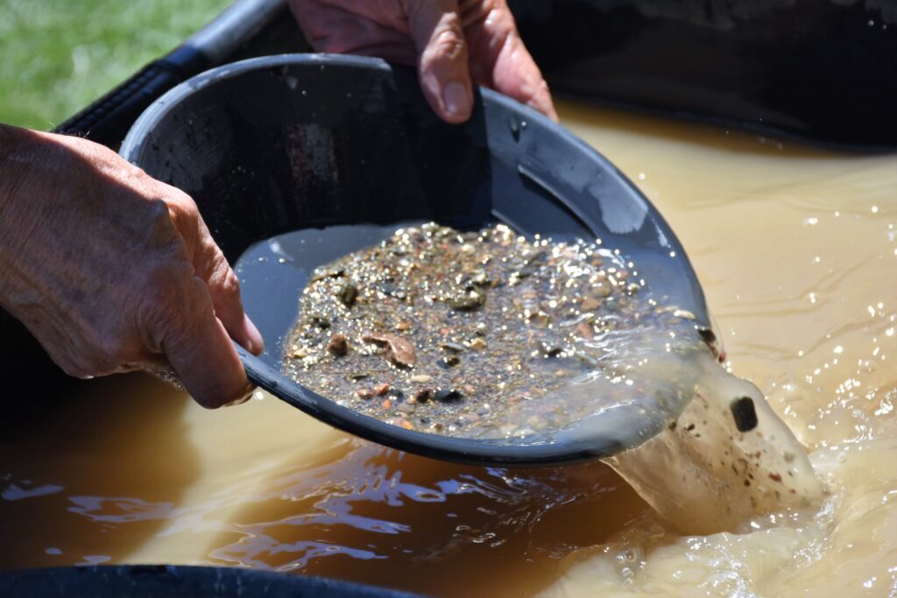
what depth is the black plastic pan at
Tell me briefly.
I'd say 0.927 m.
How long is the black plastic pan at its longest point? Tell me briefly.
About 0.340 m.
